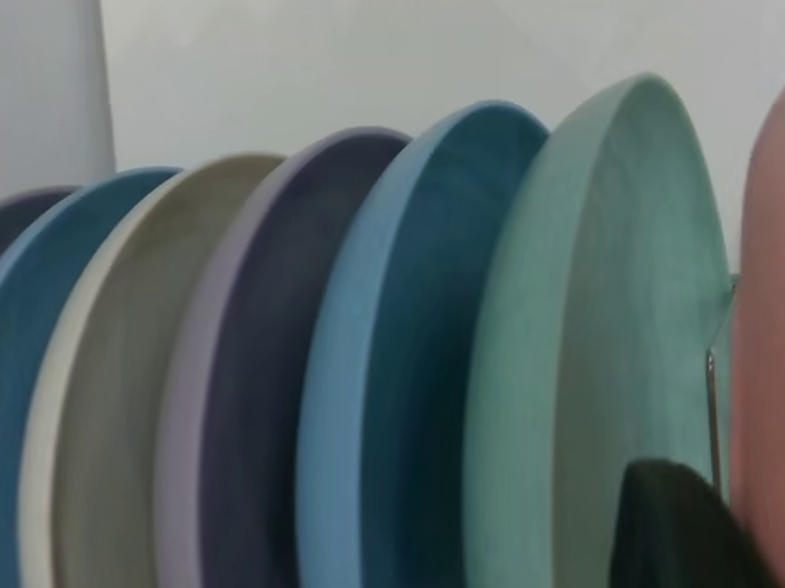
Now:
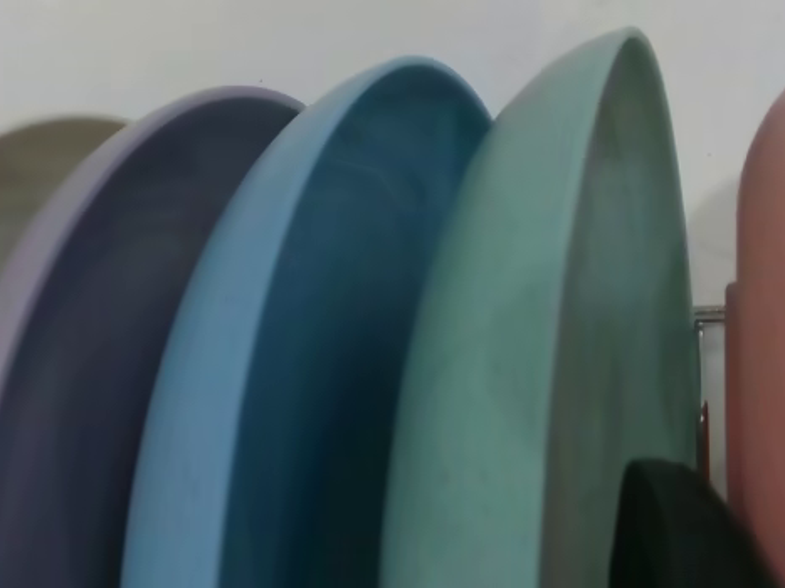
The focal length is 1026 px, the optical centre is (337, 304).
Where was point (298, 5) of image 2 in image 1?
[396, 39]
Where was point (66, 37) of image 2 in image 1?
[208, 81]
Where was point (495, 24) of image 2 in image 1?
[562, 42]
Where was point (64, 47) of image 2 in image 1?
[207, 90]
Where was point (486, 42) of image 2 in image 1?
[556, 57]
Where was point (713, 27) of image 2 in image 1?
[747, 30]
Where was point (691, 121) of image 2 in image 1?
[734, 111]
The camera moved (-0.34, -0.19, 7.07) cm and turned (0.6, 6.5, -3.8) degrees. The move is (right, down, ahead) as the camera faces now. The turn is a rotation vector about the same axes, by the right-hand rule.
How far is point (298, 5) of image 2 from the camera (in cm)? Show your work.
Match in image 1: (396, 39)
Lens distortion: small
Corrected for the turn = (396, 39) rotated by (-0.6, -6.5, 3.8) degrees = (297, 51)
Parallax in y = 51 - 5 = 46 px
Pixels from centre = 51 - 304 = -253 px
Depth = (focal length · move down - pixels from centre · move ahead) / parallax = (1026 · (-0.19) - (-253) · 7.07) / 46 = (-194.94 - (-1788.71)) / 46 = 1593.77 / 46 = 34.6 cm
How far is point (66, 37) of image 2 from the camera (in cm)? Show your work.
Match in image 1: (208, 81)
Lens distortion: small
Corrected for the turn = (208, 81) rotated by (-0.6, -6.5, 3.8) degrees = (103, 76)
Parallax in y = 76 - 37 = 39 px
Pixels from centre = 76 - 304 = -228 px
Depth = (focal length · move down - pixels from centre · move ahead) / parallax = (1026 · (-0.19) - (-228) · 7.07) / 39 = (-194.94 - (-1611.96)) / 39 = 1417.02 / 39 = 36.3 cm
